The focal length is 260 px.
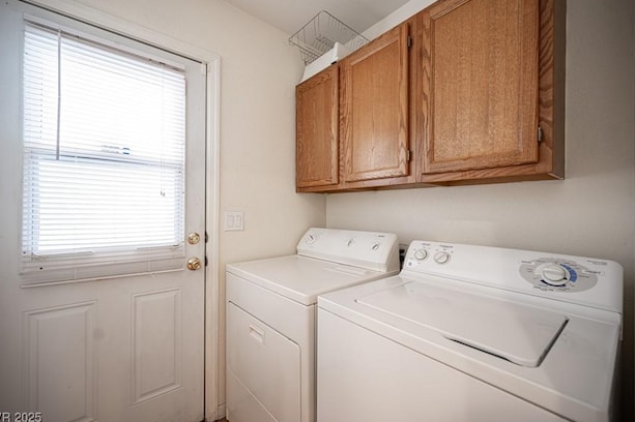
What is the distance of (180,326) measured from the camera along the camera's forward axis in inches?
59.6

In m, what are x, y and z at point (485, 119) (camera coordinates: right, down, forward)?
(0.67, -0.36, 1.05)

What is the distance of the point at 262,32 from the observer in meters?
1.83

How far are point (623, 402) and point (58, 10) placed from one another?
2770mm

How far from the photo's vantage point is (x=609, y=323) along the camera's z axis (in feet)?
2.70

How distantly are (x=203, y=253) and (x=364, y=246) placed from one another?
3.20ft

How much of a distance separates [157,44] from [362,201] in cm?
156

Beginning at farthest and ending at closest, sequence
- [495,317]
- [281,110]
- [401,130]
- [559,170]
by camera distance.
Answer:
[281,110], [401,130], [559,170], [495,317]

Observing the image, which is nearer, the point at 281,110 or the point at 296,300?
the point at 296,300

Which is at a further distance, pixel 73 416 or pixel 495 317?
pixel 73 416

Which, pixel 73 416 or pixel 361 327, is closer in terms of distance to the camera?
pixel 361 327

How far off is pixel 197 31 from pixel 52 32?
26.4 inches

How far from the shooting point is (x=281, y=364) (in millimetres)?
1162

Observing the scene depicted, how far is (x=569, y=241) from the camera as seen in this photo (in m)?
1.12

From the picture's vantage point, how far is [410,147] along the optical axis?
4.26 feet

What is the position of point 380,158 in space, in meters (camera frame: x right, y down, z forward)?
(0.34, -0.28, 1.42)

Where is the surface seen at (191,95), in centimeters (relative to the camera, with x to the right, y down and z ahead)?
(-75, -68, 154)

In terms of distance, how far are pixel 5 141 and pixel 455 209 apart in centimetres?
211

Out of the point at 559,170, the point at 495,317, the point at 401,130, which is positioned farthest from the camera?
the point at 401,130

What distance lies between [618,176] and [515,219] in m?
0.37

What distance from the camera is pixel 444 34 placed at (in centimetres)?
117

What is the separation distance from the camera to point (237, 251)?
1.73 meters

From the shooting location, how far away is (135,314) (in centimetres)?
138
